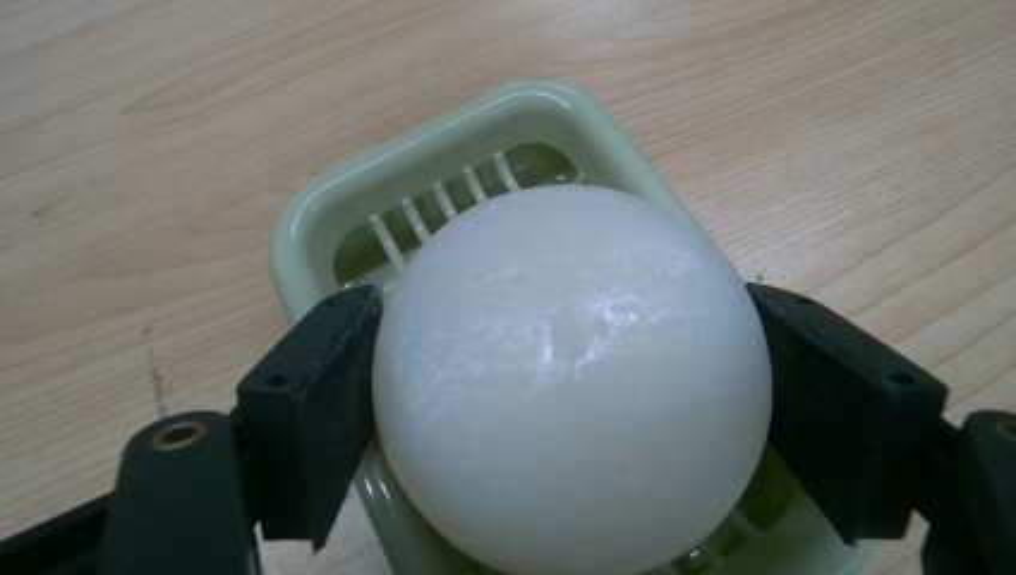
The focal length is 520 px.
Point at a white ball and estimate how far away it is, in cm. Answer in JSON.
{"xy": [573, 358], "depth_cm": 7.0}
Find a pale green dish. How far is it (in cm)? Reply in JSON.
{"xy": [535, 137], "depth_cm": 13.1}
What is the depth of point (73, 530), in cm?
5.8
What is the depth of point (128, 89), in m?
0.175
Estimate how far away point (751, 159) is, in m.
0.153
